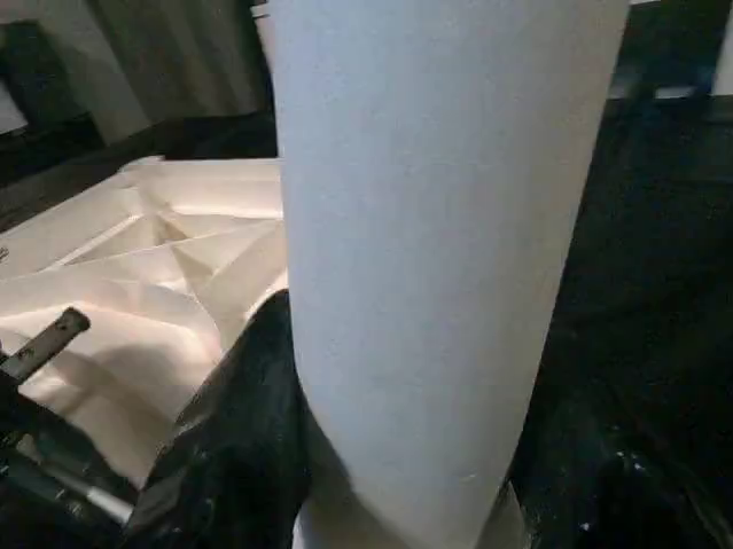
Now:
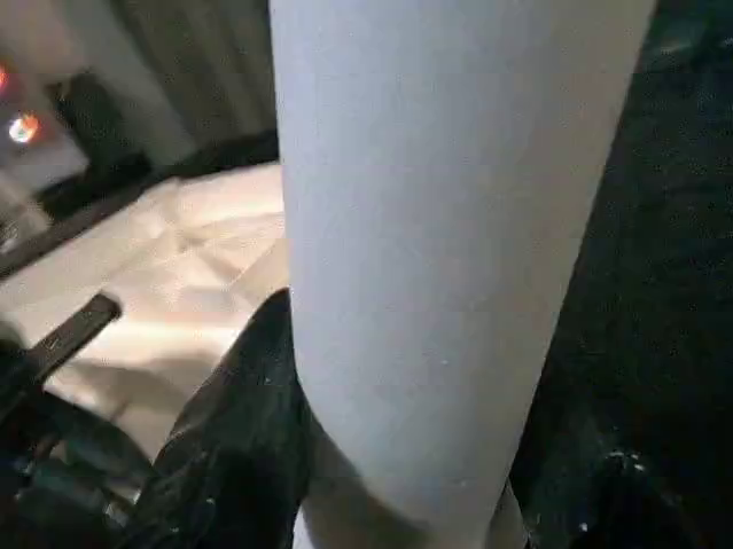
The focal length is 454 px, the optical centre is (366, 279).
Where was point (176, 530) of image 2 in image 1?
on the gripper
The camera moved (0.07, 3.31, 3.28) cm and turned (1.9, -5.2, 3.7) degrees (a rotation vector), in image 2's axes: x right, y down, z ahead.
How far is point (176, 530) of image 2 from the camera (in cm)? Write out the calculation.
In image 1: it moves with the camera, so can't triangulate
Estimated depth ≈ 4.9 cm
